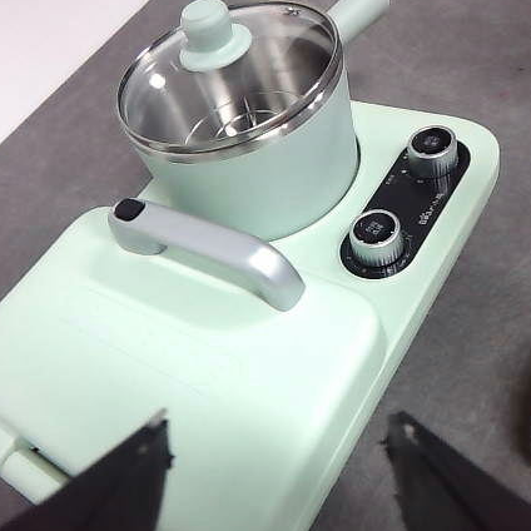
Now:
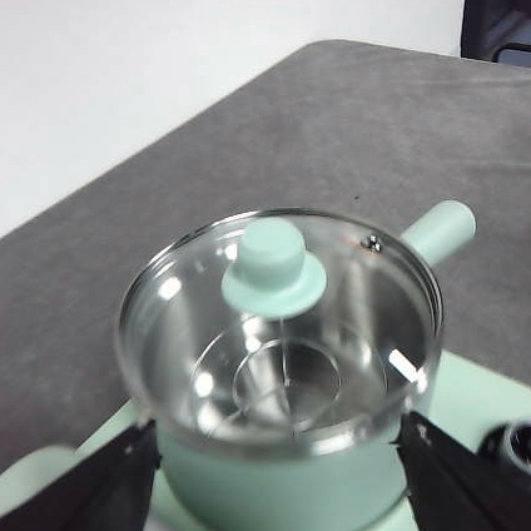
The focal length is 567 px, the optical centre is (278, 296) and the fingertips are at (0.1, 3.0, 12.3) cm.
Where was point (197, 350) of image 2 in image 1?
[187, 128]
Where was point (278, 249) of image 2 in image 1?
[209, 15]
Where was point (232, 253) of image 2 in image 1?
[184, 37]
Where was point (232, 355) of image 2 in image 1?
[214, 130]
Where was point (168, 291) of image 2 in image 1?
[156, 83]
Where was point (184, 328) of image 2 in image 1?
[174, 111]
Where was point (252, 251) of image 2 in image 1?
[190, 20]
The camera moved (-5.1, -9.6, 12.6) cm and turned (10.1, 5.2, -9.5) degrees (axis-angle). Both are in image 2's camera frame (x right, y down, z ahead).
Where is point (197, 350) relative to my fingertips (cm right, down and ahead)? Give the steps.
Same point in image 1: (187, 128)
Lens distortion: small
Corrected for the turn = (187, 128) rotated by (-10.1, -5.2, 9.5) degrees = (158, 214)
Disparity in y = 214 - 350 = -136 px
Pixels from centre = 214 - 296 = -82 px
Depth = (focal length * move down - pixels from centre * move ahead) / disparity = (567 * (-9.6) - (-82) * 12.6) / (-136) = (-5443.2 - (-1033.2)) / (-136) = -4410 / (-136) = 32.4 cm
Right of the camera = (x - centre x) * depth / focal length = (197 - 278) * 32.4 / 567 = -4.6 cm
Down from the camera = (y - centre y) * depth / focal length = (350 - 296) * 32.4 / 567 = 3.1 cm
Offset = (right, down, depth) - fingertips = (-4.6, 3.1, 32.4) - (0.1, 3.0, 12.3) = (-4.7, 0.1, 20.1) cm
Is that point where the fingertips would close? no
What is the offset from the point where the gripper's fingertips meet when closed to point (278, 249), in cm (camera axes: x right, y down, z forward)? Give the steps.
Same point in image 1: (209, 15)
Lens distortion: small
Corrected for the turn = (209, 15) rotated by (-10.1, -5.2, 9.5) degrees = (200, 117)
Disparity in y = 117 - 249 = -132 px
Pixels from centre = 117 - 296 = -179 px
Depth = (focal length * move down - pixels from centre * move ahead) / disparity = (567 * (-9.6) - (-179) * 12.6) / (-132) = (-5443.2 - (-2255.4)) / (-132) = -3187.8 / (-132) = 24.2 cm
Right of the camera = (x - centre x) * depth / focal length = (278 - 278) * 24.2 / 567 = 0.0 cm
Down from the camera = (y - centre y) * depth / focal length = (249 - 296) * 24.2 / 567 = -2.0 cm
Offset = (right, down, depth) - fingertips = (0.0, -2.0, 24.2) - (0.1, 3.0, 12.3) = (-0.1, -5.0, 11.9) cm
Is that point where the fingertips would close? no
